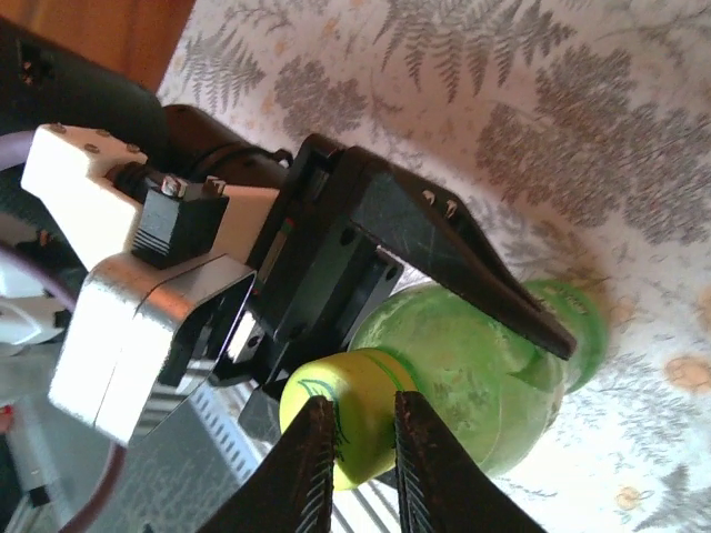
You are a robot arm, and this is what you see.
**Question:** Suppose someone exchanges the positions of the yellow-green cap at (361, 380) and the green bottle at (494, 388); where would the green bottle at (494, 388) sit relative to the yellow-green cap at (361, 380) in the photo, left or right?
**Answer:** left

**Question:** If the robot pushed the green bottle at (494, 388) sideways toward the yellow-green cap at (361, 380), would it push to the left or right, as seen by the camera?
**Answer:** left

